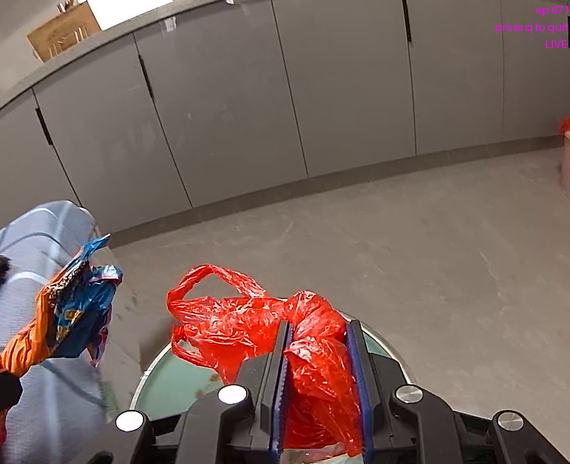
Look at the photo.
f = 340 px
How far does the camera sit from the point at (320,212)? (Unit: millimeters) 1103 mm
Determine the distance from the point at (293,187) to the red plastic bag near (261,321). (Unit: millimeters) 1057 mm
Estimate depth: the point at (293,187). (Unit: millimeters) 1168 mm
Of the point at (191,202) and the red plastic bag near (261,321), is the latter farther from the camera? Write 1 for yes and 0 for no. 0
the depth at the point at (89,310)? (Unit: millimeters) 133 mm
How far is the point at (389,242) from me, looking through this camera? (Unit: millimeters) 911 mm
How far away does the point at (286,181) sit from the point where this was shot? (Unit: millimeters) 1152 mm
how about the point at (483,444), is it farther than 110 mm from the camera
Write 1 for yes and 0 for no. 0
